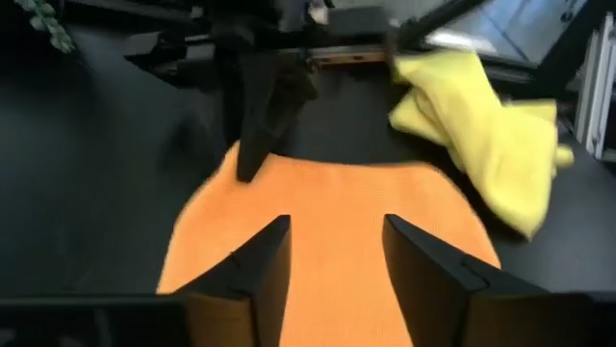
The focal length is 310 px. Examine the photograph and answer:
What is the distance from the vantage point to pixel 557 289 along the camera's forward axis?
0.211 meters

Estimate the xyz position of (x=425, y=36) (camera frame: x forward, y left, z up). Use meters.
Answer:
(0.363, -0.135, 0.164)

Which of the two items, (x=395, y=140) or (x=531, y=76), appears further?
(x=531, y=76)

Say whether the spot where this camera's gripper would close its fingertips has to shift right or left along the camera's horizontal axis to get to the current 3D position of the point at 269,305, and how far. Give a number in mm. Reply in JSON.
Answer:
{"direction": "left", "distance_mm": 20}

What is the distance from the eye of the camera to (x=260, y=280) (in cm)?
6.4

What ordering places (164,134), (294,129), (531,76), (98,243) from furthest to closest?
(531,76) > (294,129) > (164,134) > (98,243)

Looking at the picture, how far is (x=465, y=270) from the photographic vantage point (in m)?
0.066

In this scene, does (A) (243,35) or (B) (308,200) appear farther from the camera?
(B) (308,200)

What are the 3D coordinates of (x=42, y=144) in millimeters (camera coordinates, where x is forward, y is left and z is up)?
(224, 195, 23)

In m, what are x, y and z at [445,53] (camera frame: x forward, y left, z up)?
(0.334, -0.145, 0.132)

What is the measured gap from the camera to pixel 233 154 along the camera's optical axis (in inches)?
8.18

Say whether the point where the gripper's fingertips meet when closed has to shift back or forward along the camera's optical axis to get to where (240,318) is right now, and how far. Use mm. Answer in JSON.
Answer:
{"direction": "back", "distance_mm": 57}

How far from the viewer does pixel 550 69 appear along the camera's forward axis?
15.27 inches

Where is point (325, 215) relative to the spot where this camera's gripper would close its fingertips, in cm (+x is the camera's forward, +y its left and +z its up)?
(10.2, 0.0, -0.7)

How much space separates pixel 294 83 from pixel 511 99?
0.331m

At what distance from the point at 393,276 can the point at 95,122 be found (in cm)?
25.9

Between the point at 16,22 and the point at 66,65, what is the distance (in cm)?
4.9

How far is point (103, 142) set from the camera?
23.4cm

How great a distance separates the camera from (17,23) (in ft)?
0.914

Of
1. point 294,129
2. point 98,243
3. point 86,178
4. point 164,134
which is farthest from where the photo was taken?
point 294,129

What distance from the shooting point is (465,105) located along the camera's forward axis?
0.887 feet

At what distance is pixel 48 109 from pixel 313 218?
23.1cm

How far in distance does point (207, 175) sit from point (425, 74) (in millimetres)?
230

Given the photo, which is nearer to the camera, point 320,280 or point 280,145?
point 320,280

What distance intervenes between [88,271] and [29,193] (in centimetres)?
7.4

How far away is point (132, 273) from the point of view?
0.174 meters

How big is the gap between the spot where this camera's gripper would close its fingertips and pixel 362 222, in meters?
0.104
